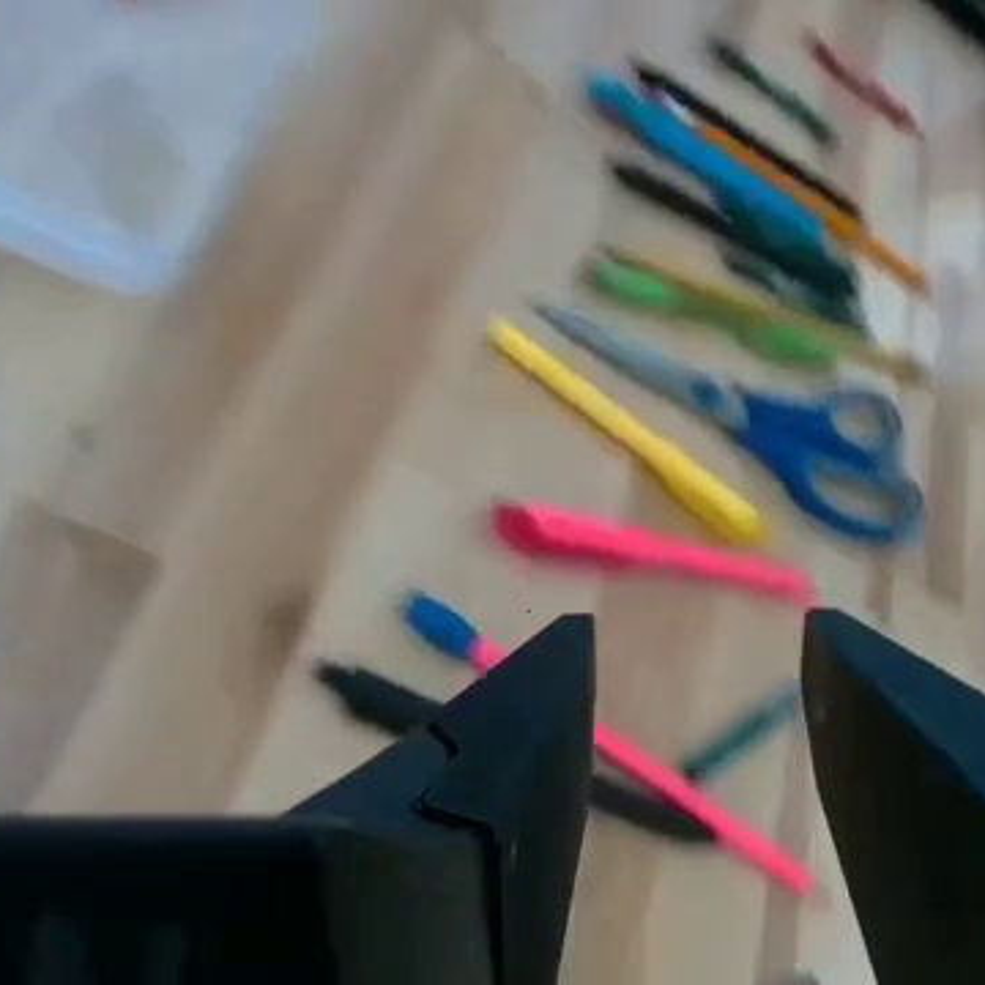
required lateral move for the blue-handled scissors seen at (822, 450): right
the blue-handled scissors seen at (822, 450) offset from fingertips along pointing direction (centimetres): 28
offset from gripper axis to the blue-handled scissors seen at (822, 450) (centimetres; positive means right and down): 8, 6
